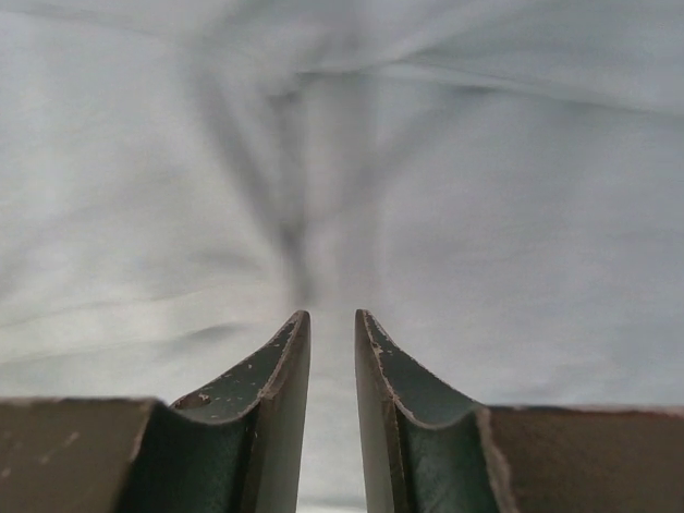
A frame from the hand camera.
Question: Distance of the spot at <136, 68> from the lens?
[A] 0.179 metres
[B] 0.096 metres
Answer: [A]

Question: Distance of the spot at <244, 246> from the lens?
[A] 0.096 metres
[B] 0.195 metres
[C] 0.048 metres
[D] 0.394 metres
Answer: [B]

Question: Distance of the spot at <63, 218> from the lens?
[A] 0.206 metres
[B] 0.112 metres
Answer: [A]

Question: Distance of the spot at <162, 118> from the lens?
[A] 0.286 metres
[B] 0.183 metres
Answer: [B]

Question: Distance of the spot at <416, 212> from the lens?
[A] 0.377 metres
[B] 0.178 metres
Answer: [B]

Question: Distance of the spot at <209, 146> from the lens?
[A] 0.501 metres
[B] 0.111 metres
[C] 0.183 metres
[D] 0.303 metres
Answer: [C]

